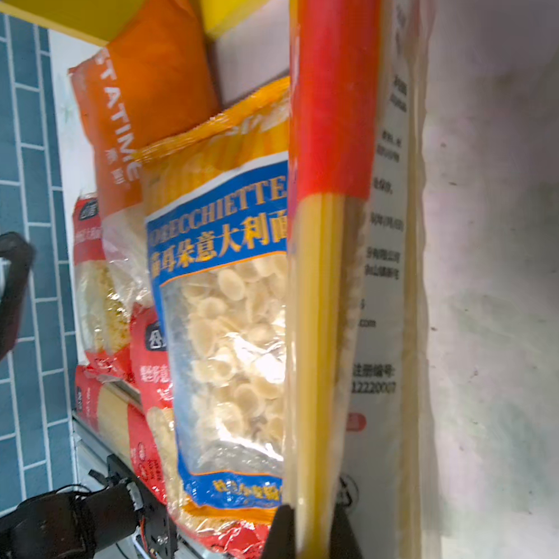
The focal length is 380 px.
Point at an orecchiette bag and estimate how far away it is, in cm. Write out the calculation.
Position in the image: (215, 176)
Opposite edges: (210, 516), (214, 117)
Apparent span = sqrt((214 - 210)**2 + (516 - 117)**2) = 399 px
Real span ~ 25.6 cm
Distance = focal length * real span / apparent span = 380 * 25.6 / 399 = 24.4 cm
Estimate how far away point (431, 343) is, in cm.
20.4
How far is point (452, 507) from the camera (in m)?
0.20
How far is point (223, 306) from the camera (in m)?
0.24
